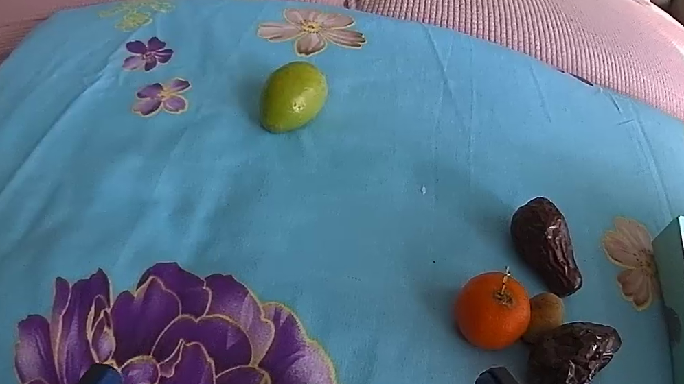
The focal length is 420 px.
Operator: Is the width of the small green fruit near (293,96) shorter than 2.5 cm?
(a) No
(b) Yes
Robot: a
Operator: In the picture, would the small green fruit near (293,96) be moved right or left to get to the blue floral cloth near (106,204)?
(a) left
(b) right
Robot: a
Operator: Within the camera frame, is the blue floral cloth near (106,204) situated up or down from the small green fruit near (293,96)?
(a) up
(b) down
Robot: b
